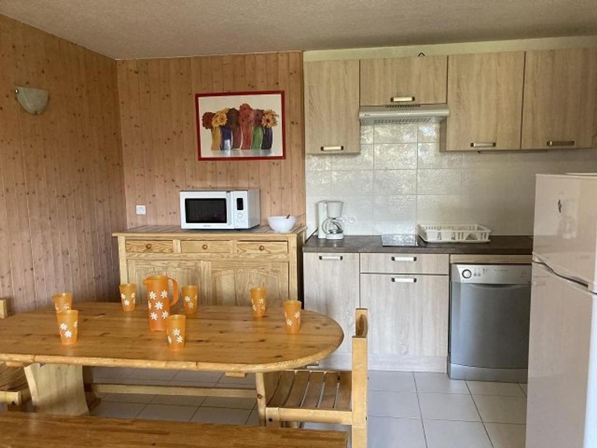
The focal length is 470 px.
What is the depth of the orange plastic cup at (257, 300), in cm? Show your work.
Edge pixels: (257, 286), (259, 318)
True size: about 13.5 cm
Size in pixels = sqrt((259 - 257)^2 + (318 - 286)^2) = 32 px
Distance from the camera = focal length * true size / size in pixels = 470 * 13.5 / 32 = 198.3 cm
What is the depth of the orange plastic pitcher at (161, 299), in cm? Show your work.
Edge pixels: (155, 275), (163, 331)
True size: about 22.3 cm
Size in pixels = sqrt((163 - 155)^2 + (331 - 275)^2) = 57 px
Distance from the camera = focal length * true size / size in pixels = 470 * 22.3 / 57 = 183.9 cm
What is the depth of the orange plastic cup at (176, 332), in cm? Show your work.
Edge pixels: (176, 314), (176, 350)
True size: about 12.7 cm
Size in pixels = 350 - 314 = 36 px
Distance from the camera = focal length * true size / size in pixels = 470 * 12.7 / 36 = 165.8 cm
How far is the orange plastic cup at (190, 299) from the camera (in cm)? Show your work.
Edge pixels: (190, 285), (190, 314)
True size: about 13.3 cm
Size in pixels = 314 - 285 = 29 px
Distance from the camera = focal length * true size / size in pixels = 470 * 13.3 / 29 = 215.6 cm
